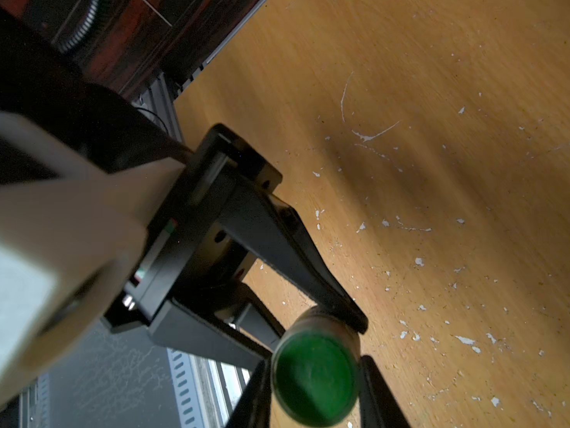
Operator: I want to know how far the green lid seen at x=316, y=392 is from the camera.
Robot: Around 86 millimeters
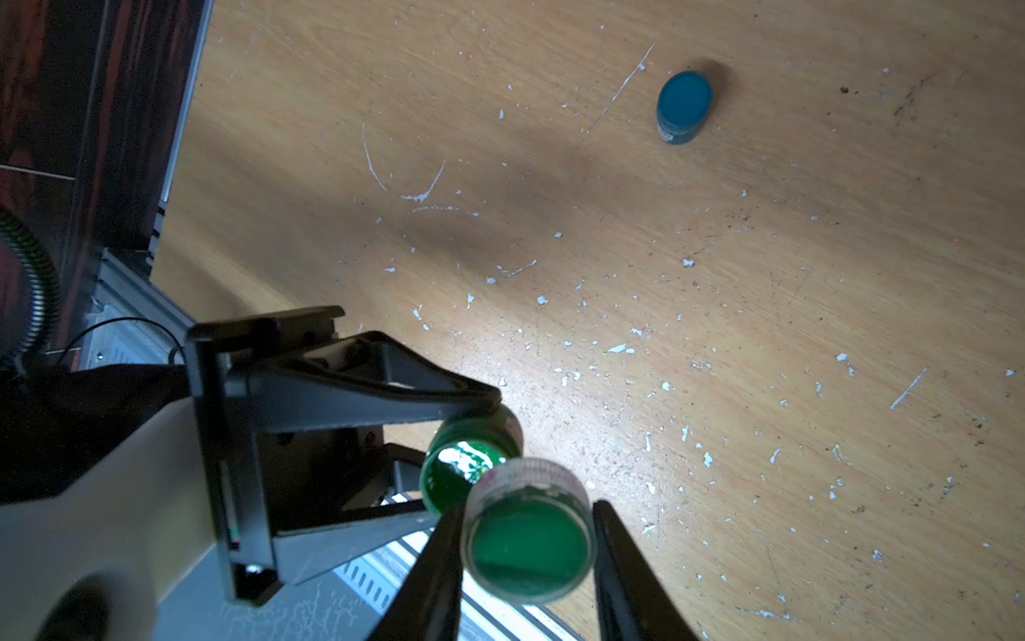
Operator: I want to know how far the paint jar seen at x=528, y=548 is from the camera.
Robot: Around 78 millimeters
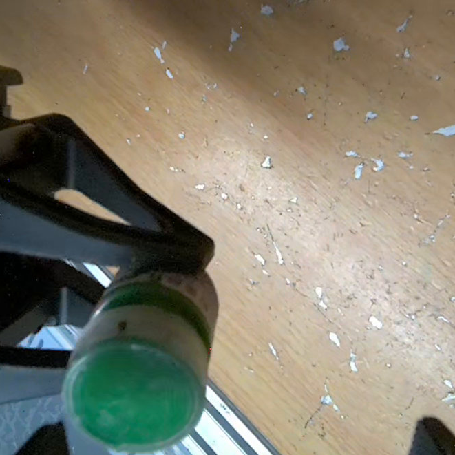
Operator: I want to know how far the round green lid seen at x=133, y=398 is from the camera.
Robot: Around 103 millimeters
